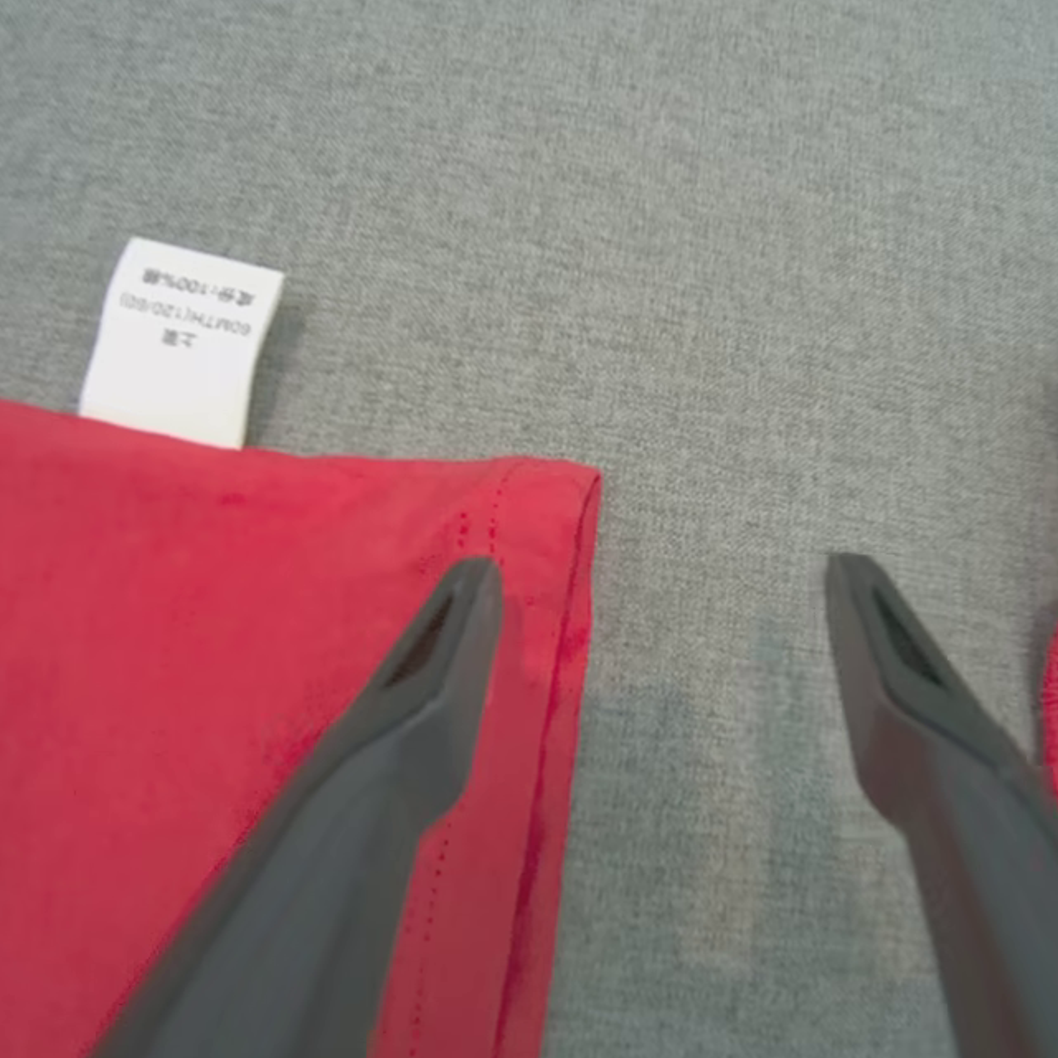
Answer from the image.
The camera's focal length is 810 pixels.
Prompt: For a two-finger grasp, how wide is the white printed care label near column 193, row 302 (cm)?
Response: It measures about 2.5 cm.

